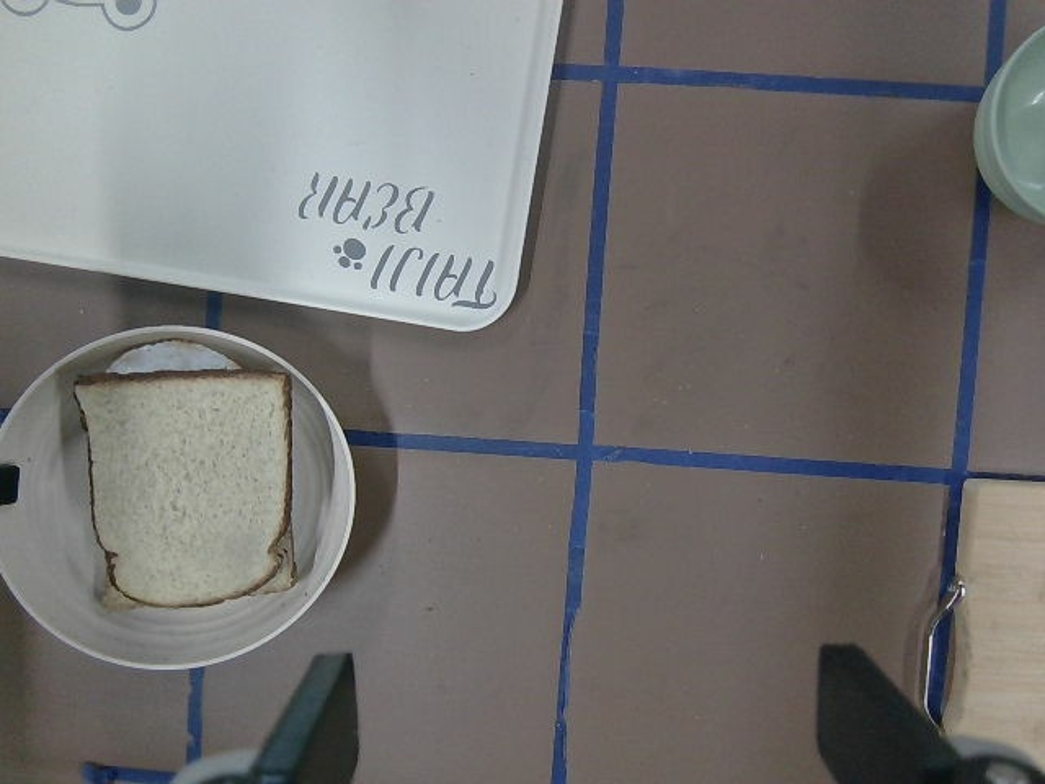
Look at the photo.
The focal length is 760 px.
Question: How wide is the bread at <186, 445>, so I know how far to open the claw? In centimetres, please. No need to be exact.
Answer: 12 cm.

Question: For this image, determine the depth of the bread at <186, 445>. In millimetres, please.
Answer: 444 mm.

